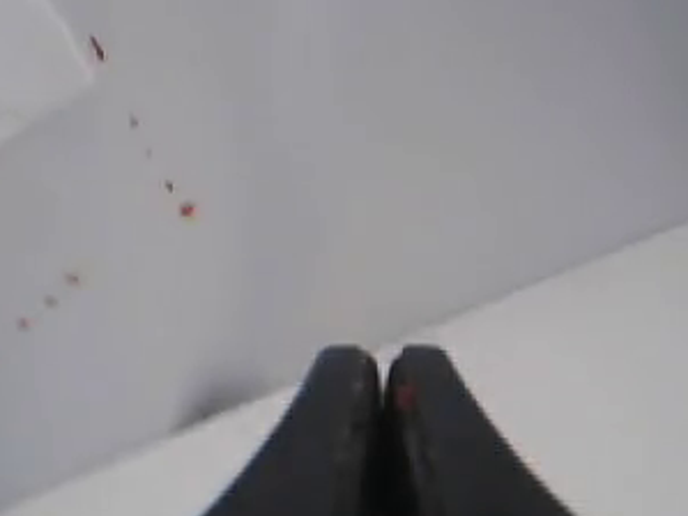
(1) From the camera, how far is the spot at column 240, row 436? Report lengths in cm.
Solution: 72.8 centimetres
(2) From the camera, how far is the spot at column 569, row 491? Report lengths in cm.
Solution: 53.9 centimetres
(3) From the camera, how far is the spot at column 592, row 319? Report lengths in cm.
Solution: 67.8 centimetres
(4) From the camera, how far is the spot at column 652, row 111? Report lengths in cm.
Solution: 70.3 centimetres
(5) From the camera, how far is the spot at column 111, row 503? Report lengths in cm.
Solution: 71.9 centimetres
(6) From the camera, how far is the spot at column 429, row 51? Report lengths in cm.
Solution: 68.0 centimetres
